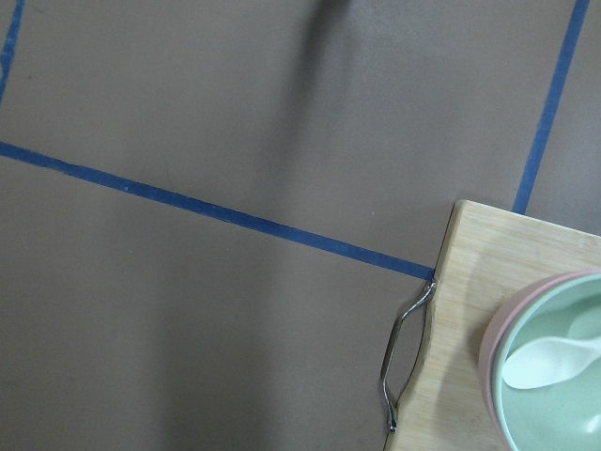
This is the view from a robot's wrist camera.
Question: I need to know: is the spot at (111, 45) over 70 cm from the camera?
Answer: No.

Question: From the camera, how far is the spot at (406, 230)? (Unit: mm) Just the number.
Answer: 327

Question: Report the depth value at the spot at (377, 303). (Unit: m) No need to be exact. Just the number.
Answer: 0.33

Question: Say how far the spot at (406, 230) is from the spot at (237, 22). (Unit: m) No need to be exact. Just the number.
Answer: 0.20

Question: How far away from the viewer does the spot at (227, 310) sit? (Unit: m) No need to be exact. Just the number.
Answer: 0.33

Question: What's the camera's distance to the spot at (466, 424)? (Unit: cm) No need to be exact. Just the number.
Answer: 31

